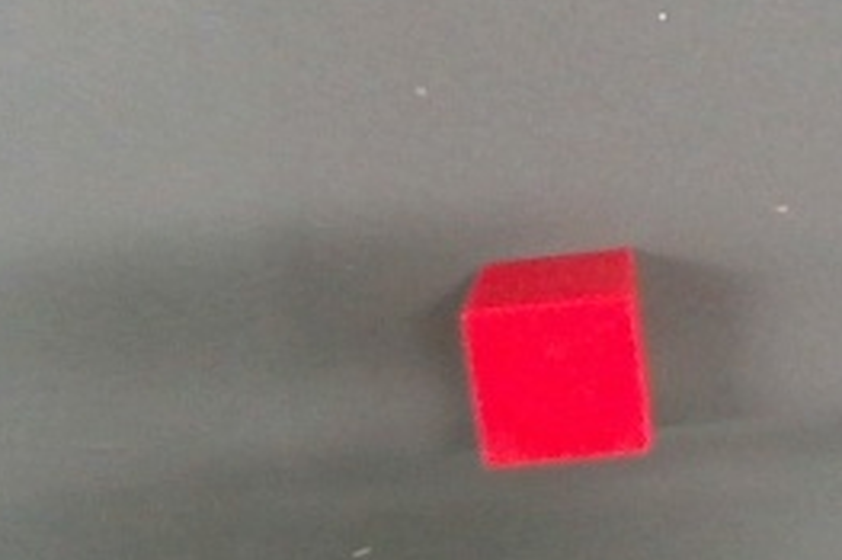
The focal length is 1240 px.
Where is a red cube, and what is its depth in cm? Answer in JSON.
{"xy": [561, 363], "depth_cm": 24.5}
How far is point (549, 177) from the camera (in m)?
0.277
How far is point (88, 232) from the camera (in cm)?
28.5
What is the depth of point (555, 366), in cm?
24.5
